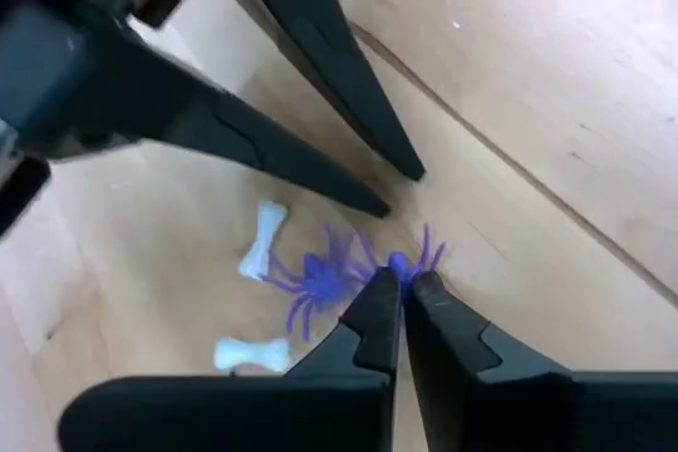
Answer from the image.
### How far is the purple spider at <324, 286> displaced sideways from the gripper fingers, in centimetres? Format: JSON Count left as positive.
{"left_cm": 2.4}

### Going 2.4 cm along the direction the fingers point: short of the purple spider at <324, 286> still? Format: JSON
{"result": false}

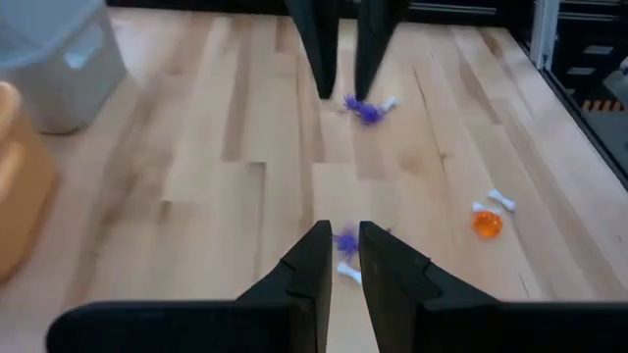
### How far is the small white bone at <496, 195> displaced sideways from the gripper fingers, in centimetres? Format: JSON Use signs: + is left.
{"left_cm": -15.7}

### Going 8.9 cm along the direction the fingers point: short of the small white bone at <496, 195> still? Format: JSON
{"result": true}

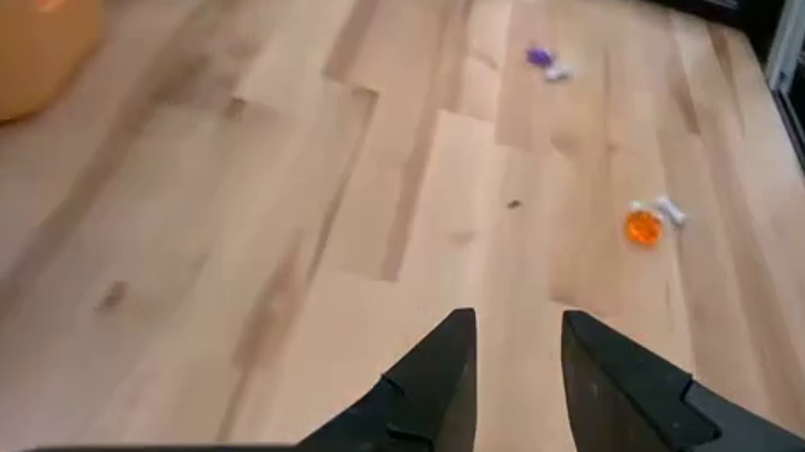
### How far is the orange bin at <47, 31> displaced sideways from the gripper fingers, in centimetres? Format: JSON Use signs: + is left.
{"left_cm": 23.2}

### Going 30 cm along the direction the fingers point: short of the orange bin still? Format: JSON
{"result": false}

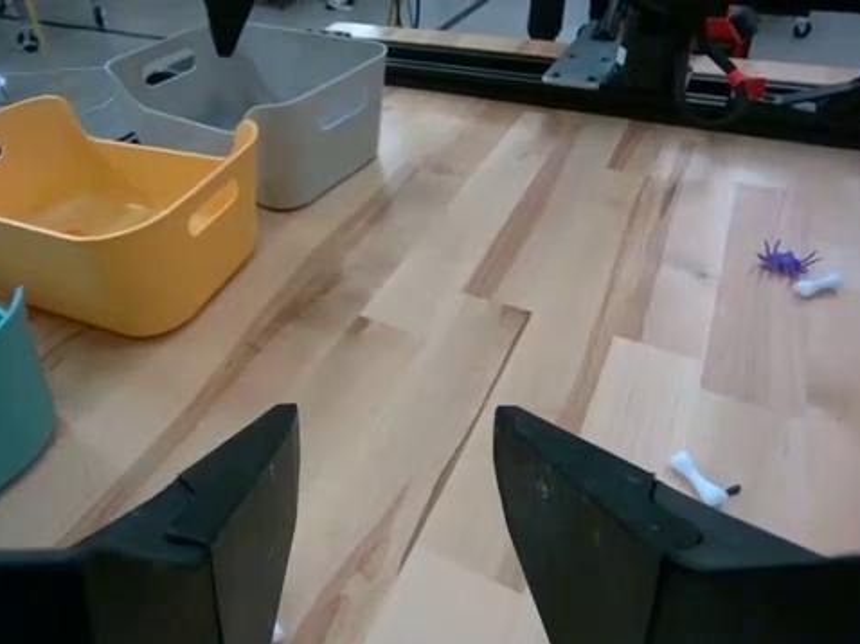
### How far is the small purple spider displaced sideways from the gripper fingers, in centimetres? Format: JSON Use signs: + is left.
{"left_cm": -24.6}

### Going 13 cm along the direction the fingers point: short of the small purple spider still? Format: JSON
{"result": true}

